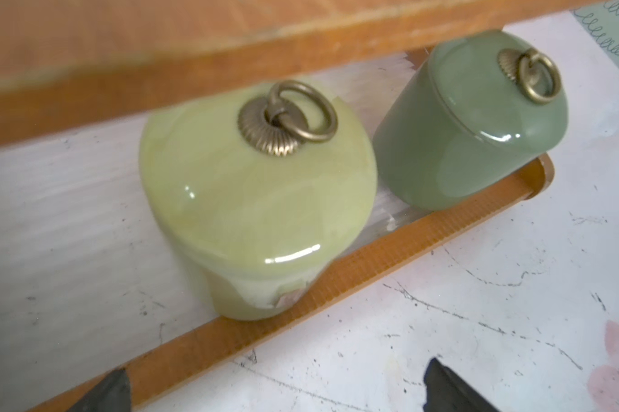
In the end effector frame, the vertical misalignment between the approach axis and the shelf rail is 9 centimetres up.
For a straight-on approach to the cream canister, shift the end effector 1 centimetre left and 5 centimetres up.
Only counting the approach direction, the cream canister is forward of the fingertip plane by 2 centimetres.
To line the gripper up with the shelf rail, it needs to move 2 centimetres left.
